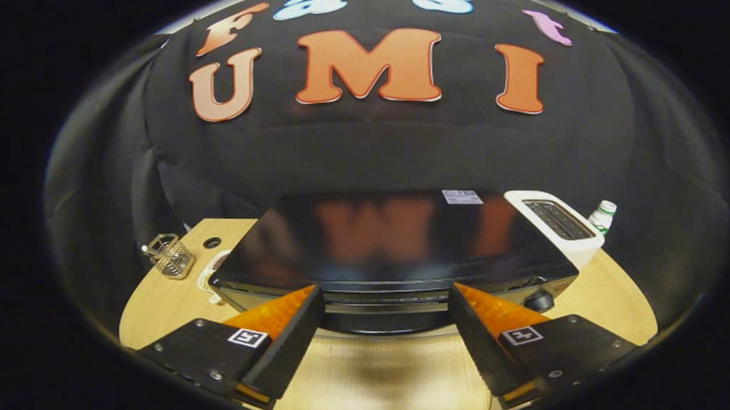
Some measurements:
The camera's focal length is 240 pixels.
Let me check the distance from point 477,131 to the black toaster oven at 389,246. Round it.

47 cm

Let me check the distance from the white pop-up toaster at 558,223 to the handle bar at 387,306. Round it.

33 cm

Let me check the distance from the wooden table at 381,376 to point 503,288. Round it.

21 cm

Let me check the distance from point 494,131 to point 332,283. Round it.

57 cm

